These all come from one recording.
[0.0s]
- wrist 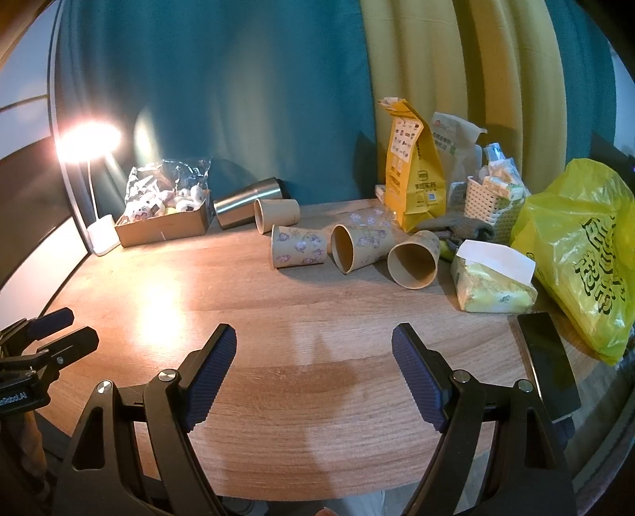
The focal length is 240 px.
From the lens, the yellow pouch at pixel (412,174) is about 0.407 meters away.
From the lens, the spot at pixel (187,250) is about 0.471 meters away.
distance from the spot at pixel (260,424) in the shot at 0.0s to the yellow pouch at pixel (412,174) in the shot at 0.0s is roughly 0.448 meters
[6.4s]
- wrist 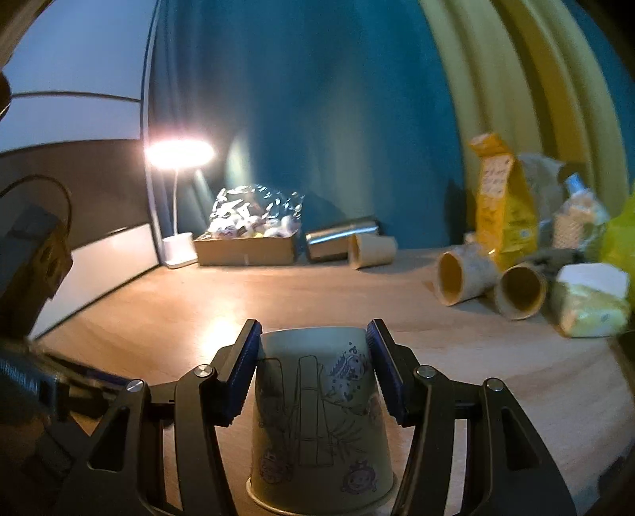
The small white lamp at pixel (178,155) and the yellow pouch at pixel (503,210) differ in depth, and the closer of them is the yellow pouch.
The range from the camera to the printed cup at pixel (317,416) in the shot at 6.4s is 0.076 meters.
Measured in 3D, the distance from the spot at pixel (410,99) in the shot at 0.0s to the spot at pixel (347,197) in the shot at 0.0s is 0.317 meters.
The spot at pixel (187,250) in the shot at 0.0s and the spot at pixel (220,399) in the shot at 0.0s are 0.351 meters apart.
